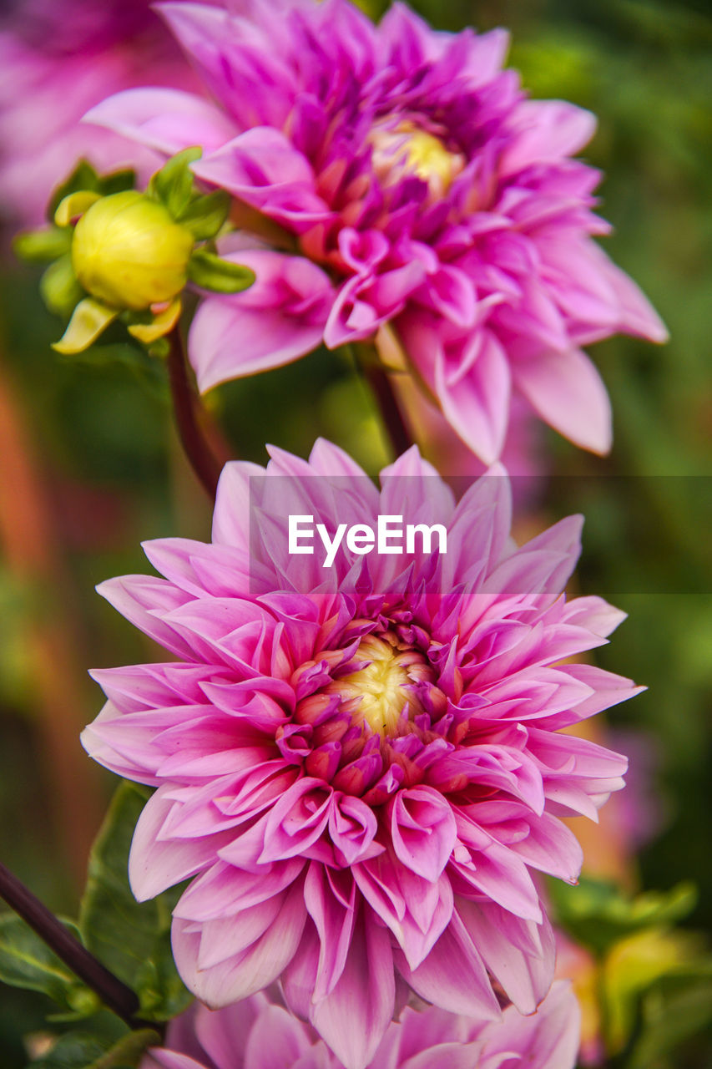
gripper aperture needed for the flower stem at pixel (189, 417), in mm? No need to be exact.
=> 5 mm.
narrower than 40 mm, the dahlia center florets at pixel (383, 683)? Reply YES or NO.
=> YES.
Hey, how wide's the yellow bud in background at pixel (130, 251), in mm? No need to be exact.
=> 26 mm.
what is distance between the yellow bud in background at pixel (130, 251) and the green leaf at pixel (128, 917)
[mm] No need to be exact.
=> 148 mm.
